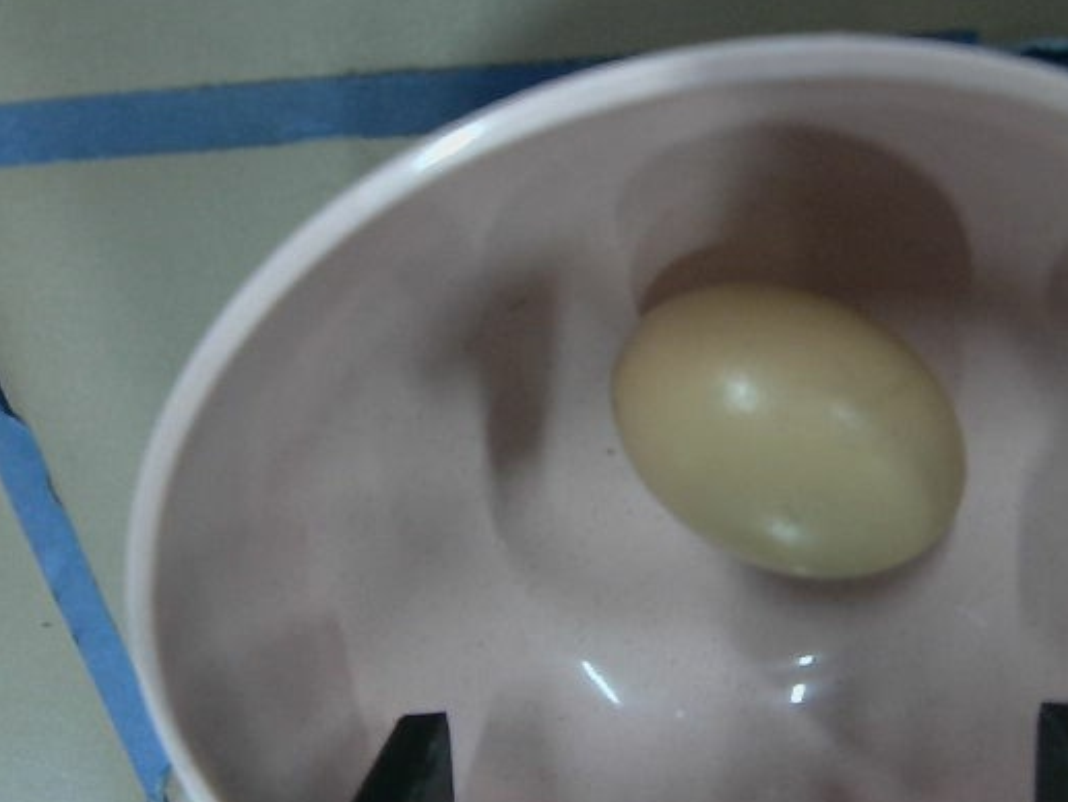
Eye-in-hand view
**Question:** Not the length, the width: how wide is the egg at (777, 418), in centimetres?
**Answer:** 5.6

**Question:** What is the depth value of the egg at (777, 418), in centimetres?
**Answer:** 13.7

